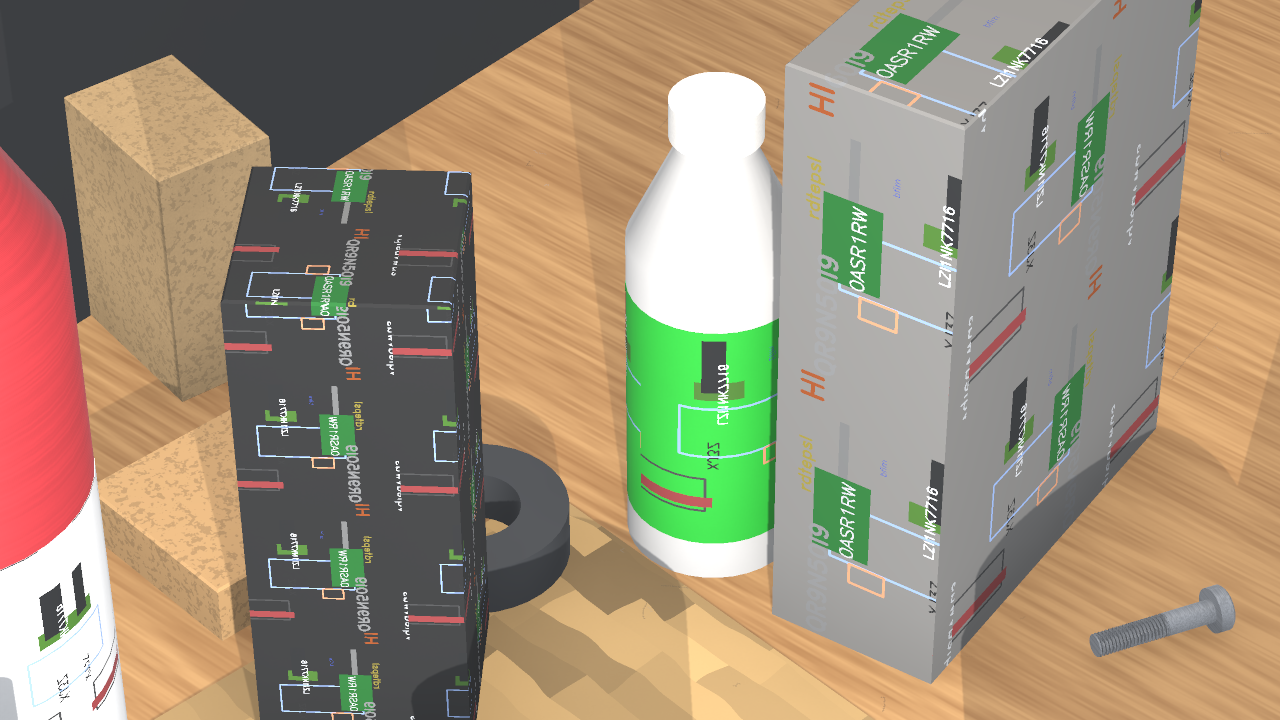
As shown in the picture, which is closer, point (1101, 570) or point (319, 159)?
point (1101, 570)

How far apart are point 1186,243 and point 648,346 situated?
0.28 m

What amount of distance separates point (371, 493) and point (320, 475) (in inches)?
0.63

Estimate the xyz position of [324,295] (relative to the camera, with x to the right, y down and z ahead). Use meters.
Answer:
(-0.089, -0.018, 1.038)

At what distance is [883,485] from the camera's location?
3.722 ft

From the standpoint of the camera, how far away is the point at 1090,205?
1.14m

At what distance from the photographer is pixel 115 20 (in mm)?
1645

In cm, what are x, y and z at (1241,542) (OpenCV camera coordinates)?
(20.0, 6.1, 122.5)

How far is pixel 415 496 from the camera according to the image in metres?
1.08

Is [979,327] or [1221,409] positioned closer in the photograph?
[979,327]

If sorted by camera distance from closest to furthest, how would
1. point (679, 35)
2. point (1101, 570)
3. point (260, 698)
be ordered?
point (260, 698), point (1101, 570), point (679, 35)

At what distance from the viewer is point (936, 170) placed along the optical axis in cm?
105.2

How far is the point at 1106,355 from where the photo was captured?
3.944 feet

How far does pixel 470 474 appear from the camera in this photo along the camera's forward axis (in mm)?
1112

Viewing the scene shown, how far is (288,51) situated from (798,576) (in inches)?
25.40

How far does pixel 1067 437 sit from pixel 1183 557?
61 mm

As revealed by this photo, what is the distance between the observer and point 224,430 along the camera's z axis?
1.24 m
